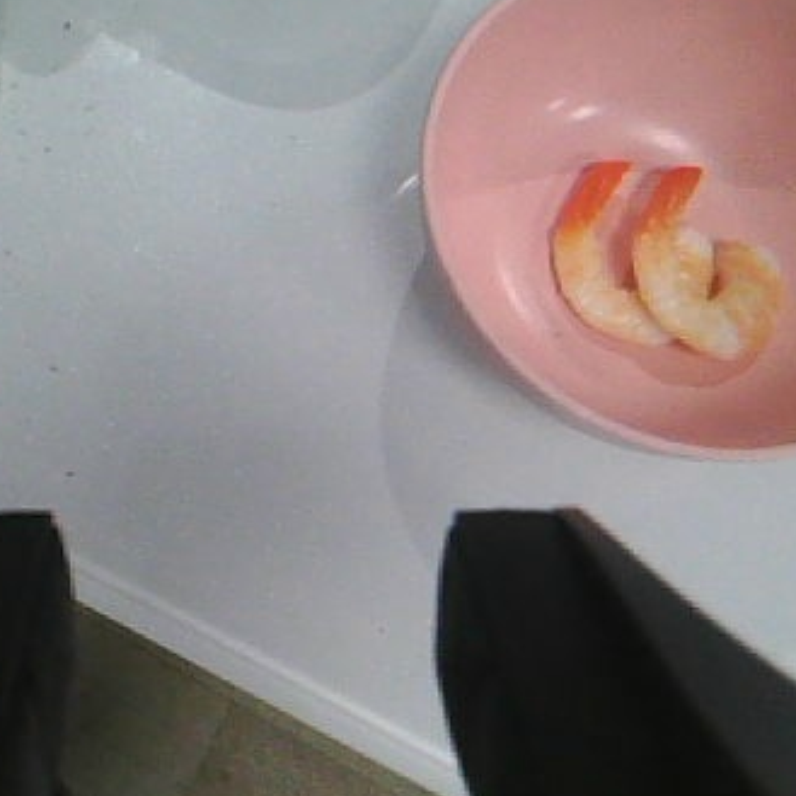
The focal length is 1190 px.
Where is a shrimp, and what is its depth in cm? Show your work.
Location: (714, 291)
Edges: (647, 206), (760, 345)
Size in pixels = sqrt((760 - 647)^2 + (345 - 206)^2) = 179 px
Physical size: about 4.8 cm
Distance from the camera = focal length * physical size / size in pixels = 1190 * 4.8 / 179 = 31.9 cm
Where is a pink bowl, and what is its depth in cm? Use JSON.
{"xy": [656, 56], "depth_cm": 33.7}
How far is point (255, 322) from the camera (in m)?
0.338
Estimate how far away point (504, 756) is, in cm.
8.7
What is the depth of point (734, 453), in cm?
27.8
